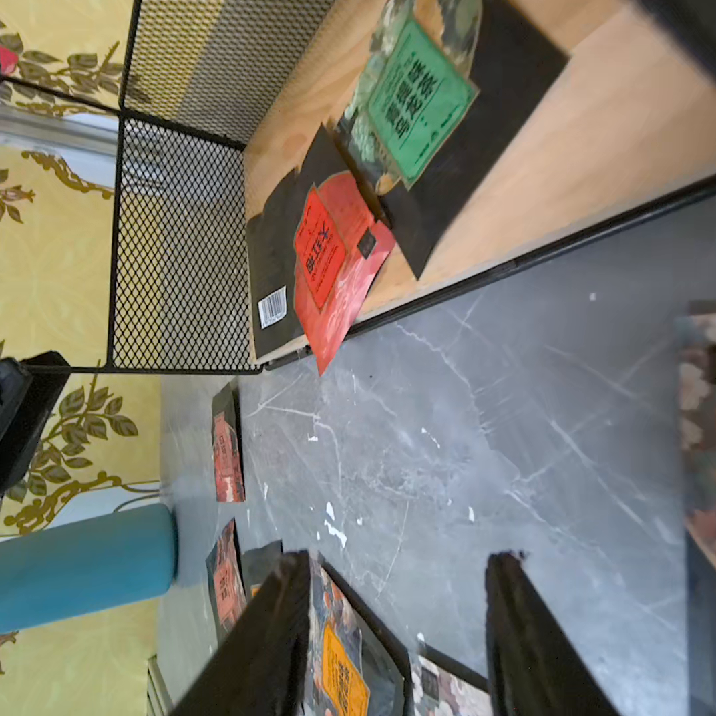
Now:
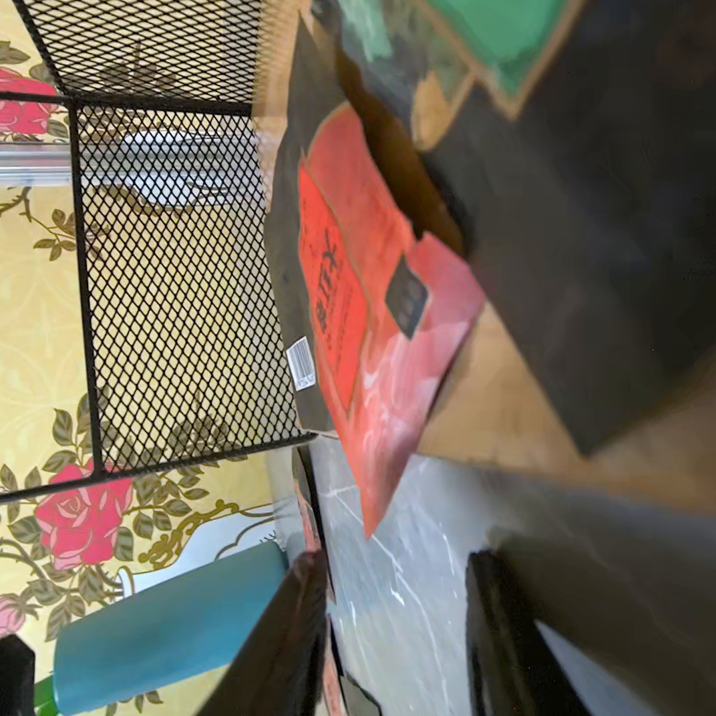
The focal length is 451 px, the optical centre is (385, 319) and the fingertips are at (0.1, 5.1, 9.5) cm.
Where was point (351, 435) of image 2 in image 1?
[319, 322]
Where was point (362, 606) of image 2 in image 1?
[276, 475]
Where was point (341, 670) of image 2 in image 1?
[240, 553]
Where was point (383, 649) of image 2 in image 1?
[291, 491]
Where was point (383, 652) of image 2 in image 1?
[290, 494]
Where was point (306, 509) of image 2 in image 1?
[226, 436]
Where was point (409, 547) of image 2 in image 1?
[327, 399]
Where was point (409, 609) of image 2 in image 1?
[321, 439]
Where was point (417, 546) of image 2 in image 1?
[334, 393]
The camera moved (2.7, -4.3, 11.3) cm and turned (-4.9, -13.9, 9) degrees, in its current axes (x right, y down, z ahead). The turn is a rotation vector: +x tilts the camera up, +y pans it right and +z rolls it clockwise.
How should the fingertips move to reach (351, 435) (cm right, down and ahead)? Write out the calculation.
In image 1: (319, 322)
Lens distortion: small
With the camera's turn undone = (319, 322) rotated by (4.9, 13.9, -9) degrees = (427, 285)
Disparity in y = 285 - 435 = -150 px
Pixels from centre = 285 - 319 = -34 px
Depth = (focal length * move down - pixels from centre * move ahead) / disparity = (451 * (-4.3) - (-34) * 11.3) / (-150) = (-1939.3 - (-384.2)) / (-150) = -1555.1 / (-150) = 10.4 cm
Right of the camera ~ -0.8 cm
Down from the camera ~ 2.5 cm
Offset = (right, down, depth) - fingertips = (-0.8, 2.5, 10.4) - (0.1, 5.1, 9.5) = (-0.9, -2.6, 0.9) cm
Would closing now pinch that exact spot? no
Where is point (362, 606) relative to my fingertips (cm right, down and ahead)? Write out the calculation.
In image 1: (276, 475)
Lens distortion: small
With the camera's turn undone = (276, 475) rotated by (4.9, 13.9, -9) degrees = (410, 436)
Disparity in y = 436 - 606 = -170 px
Pixels from centre = 436 - 319 = 117 px
Depth = (focal length * move down - pixels from centre * move ahead) / disparity = (451 * (-4.3) - 117 * 11.3) / (-170) = (-1939.3 - 1322.1) / (-170) = -3261.4 / (-170) = 19.2 cm
Right of the camera ~ -1.0 cm
Down from the camera ~ 11.4 cm
Offset = (right, down, depth) - fingertips = (-1.0, 11.4, 19.2) - (0.1, 5.1, 9.5) = (-1.1, 6.3, 9.7) cm
Would closing now pinch that exact spot? no
